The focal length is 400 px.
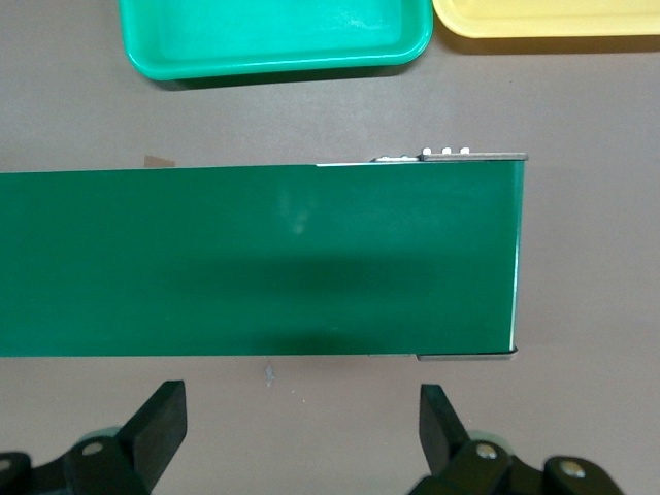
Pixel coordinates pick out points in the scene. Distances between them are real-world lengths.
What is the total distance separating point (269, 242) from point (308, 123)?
0.123 m

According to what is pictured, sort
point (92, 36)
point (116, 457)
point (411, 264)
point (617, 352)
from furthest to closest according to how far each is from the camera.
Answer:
point (617, 352), point (92, 36), point (411, 264), point (116, 457)

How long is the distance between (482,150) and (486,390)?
233 mm

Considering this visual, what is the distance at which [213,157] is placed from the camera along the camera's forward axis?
14.34 inches

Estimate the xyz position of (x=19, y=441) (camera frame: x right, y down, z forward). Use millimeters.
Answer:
(-331, 204, 419)

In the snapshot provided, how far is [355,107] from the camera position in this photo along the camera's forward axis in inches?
13.89

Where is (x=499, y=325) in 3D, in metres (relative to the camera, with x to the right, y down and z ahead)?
(0.131, 0.060, 0.311)

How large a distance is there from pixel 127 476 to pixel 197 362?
32.6 centimetres

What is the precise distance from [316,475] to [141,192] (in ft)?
1.080

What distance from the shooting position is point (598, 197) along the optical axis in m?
0.359

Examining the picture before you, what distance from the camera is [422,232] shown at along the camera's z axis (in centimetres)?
29.9

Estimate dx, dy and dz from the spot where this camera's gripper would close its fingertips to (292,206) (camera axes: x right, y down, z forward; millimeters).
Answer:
(-19, -91, 134)

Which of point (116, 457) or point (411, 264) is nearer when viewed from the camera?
point (116, 457)

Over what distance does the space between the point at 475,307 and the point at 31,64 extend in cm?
43.9

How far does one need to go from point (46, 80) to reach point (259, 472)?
432 mm

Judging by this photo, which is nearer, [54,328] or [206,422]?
[54,328]

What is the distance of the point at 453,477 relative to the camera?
0.092 meters

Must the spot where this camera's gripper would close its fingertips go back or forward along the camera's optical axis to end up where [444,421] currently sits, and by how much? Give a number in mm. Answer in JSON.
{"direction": "back", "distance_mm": 44}

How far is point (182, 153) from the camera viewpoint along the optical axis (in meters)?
0.364

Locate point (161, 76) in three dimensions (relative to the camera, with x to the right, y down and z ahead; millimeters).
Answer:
(-143, -144, 331)

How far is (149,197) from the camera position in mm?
299

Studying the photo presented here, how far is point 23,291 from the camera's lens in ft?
1.028

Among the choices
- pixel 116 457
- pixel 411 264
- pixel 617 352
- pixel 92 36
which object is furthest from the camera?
pixel 617 352

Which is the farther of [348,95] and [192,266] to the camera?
[348,95]

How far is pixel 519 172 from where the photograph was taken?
29.3 cm

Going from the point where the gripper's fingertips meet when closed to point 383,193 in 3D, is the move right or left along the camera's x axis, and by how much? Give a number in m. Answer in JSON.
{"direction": "right", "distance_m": 0.048}

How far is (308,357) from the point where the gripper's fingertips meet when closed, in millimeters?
234
